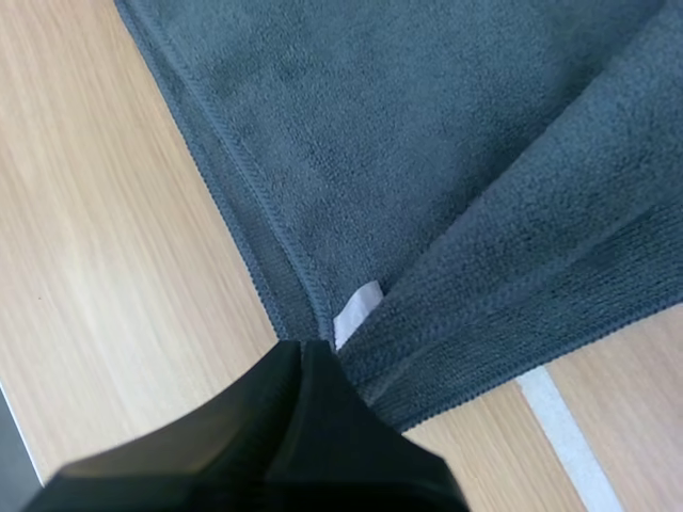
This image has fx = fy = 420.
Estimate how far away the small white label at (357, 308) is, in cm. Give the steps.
Actual span ≈ 2.8 cm
Endpoints: (334, 337), (378, 284)
Span in the image = √((378 - 334)² + (337 - 284)²) = 69 px
Distance from the camera = focal length × actual span / span in the image = 420 × 2.8 / 69 = 17.0 cm
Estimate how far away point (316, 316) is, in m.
0.170
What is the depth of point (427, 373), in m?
0.161
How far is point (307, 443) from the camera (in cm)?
6.3
